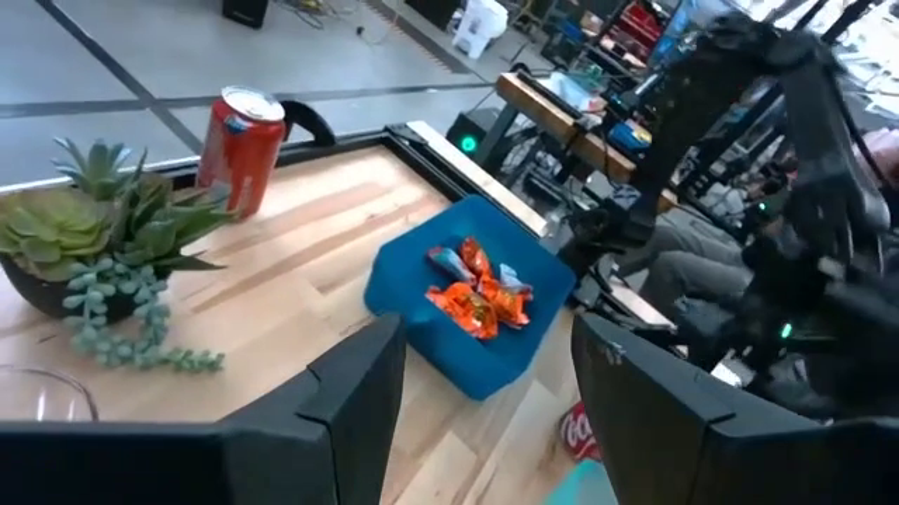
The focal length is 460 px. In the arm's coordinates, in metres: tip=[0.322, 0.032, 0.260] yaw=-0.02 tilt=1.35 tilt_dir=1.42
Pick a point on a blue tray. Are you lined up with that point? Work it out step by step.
Blue tray: at (482, 365)
Spot straight below the gripper: below the picture
Error right in the picture ≈ 0.139 m
Error up in the picture ≈ 0.216 m
Picture right, in the arm's axes = (cos(yaw), sin(yaw)) = (cos(-0.02), sin(-0.02)) = (1.000, -0.020)
Picture up, in the arm's axes = (-sin(yaw), cos(yaw)) = (0.020, 1.000)
Move = error right * picture right + error up * picture up = 0.139 * (1.000, -0.020) + 0.216 * (0.020, 1.000) = (0.143, 0.213) m
New position = tip + move = (0.322, 0.032) + (0.143, 0.213) = (0.465, 0.245) m
Length of the move = sqrt(0.143^2 + 0.213^2) = 0.257 m
Lined up (within 0.02 m)? 0.257 >= 0.02, so no
